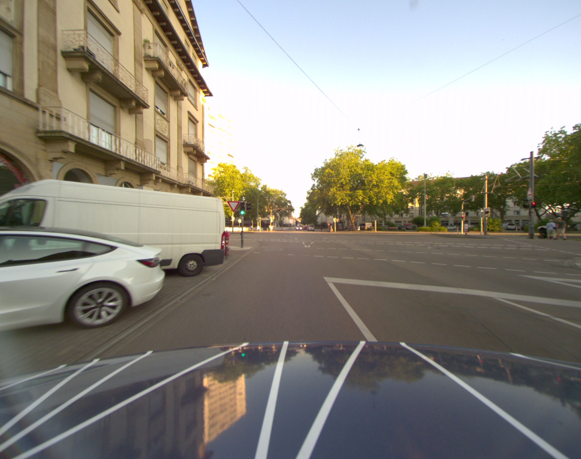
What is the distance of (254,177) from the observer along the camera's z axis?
72.4 m

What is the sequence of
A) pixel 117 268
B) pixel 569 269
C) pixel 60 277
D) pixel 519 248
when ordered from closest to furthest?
pixel 60 277 < pixel 117 268 < pixel 569 269 < pixel 519 248

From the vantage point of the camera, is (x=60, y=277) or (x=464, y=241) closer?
(x=60, y=277)

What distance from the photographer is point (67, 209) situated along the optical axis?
4.73 metres

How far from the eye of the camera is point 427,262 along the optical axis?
9.89 meters

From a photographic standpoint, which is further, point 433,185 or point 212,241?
point 433,185

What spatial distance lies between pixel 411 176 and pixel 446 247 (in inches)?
2894

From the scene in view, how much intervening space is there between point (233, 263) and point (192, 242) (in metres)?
3.43

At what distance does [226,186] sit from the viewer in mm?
67359

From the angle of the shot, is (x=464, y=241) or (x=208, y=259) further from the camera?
(x=464, y=241)

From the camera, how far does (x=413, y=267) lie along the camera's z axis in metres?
8.79

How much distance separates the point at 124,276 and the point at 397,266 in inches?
342

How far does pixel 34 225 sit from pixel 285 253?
9.97 metres

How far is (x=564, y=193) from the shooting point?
38.6 meters

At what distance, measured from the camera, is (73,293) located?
3.06 m

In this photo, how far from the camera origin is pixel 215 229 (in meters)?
6.84

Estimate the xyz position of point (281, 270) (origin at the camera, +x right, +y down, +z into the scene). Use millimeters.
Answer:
(-345, 1498, 8399)

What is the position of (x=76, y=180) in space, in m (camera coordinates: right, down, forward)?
(-9.70, -2.20, 10.09)

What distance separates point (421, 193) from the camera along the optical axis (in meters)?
76.2

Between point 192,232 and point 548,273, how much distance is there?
12.2 m

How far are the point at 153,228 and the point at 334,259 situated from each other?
25.0ft

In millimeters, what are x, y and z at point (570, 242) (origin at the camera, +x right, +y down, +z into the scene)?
(21370, 986, 17702)

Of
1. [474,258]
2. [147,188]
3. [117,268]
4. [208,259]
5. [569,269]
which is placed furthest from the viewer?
[147,188]
